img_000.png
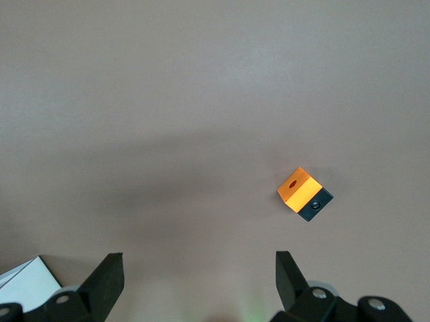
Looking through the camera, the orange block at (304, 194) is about 50 centimeters away.
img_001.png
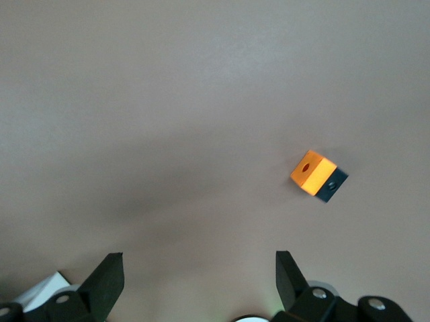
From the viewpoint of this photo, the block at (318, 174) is 50 centimeters away.
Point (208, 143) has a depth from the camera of 55 centimeters.
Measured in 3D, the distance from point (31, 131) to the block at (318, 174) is 59 centimeters.
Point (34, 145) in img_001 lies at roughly 54 centimeters from the camera.
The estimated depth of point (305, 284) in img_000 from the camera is 12 centimeters.
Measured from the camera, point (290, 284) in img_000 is 12 centimeters away.
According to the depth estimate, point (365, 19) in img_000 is 49 centimeters from the camera.
